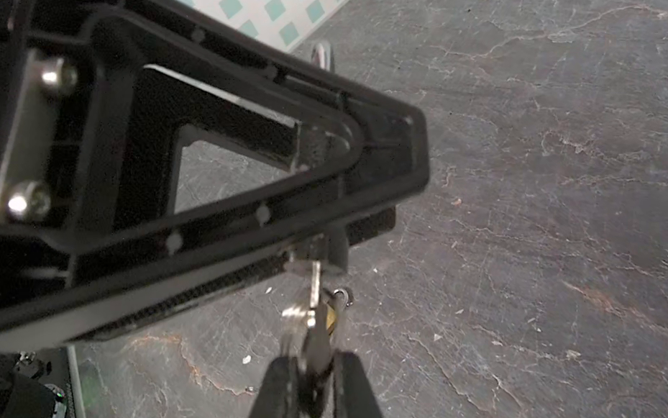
The spot at (77, 417) has a depth from the camera of 0.494 m.
Depth comparison of the spot at (513, 379) and the spot at (656, 34): the farther is the spot at (656, 34).
Of the spot at (583, 245) and the spot at (62, 152), the one sitting further away is the spot at (583, 245).
Straight-line distance, the spot at (41, 303) to the spot at (513, 379): 0.327 m.
The camera is separated from the spot at (150, 294) by 0.083 m.
